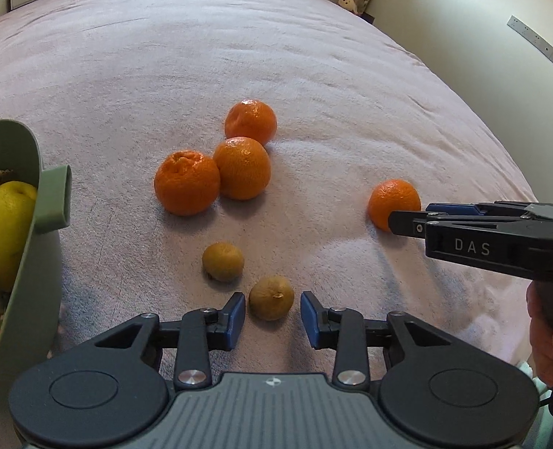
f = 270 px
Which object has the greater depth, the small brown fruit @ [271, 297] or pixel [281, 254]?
pixel [281, 254]

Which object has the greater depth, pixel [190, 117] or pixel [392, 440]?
pixel [190, 117]

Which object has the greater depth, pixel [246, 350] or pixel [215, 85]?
pixel [215, 85]

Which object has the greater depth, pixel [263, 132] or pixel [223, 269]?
pixel [263, 132]

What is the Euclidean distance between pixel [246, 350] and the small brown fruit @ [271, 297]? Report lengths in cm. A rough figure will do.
4

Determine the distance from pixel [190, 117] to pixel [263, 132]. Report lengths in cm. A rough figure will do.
8

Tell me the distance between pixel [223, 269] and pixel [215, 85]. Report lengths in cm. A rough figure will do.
23

